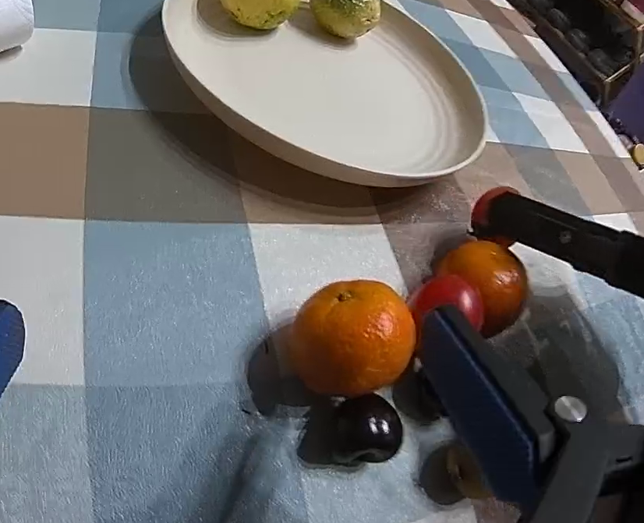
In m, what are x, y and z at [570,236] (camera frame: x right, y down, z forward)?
(0.118, -0.006, 0.206)

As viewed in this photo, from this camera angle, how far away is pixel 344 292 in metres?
0.167

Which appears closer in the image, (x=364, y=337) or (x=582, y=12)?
(x=364, y=337)

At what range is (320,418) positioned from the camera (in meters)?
0.175

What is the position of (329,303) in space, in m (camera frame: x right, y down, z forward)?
(0.003, 0.014, 0.163)

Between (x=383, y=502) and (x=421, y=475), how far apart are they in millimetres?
20

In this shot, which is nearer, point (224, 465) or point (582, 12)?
point (224, 465)

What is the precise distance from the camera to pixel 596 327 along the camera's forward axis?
0.884ft

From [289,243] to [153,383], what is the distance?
8.7 cm

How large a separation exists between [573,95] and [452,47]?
185 millimetres

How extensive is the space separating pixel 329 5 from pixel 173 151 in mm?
167

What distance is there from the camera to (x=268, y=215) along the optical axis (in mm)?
215

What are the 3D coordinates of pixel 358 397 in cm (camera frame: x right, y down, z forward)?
(1.4, 4.8, 16.4)

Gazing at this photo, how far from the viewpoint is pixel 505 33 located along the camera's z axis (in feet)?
1.632

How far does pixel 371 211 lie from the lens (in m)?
0.242

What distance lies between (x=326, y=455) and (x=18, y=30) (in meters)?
0.243

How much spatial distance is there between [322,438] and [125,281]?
0.311ft

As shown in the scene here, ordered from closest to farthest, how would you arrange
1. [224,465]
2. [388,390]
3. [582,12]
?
1. [224,465]
2. [388,390]
3. [582,12]

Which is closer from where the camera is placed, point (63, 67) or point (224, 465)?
point (224, 465)

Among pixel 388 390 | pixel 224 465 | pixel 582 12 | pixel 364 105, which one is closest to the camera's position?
pixel 224 465

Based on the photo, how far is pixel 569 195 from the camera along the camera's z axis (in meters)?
0.339

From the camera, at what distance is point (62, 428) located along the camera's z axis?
0.441 feet

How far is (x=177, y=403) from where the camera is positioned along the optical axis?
0.512 ft
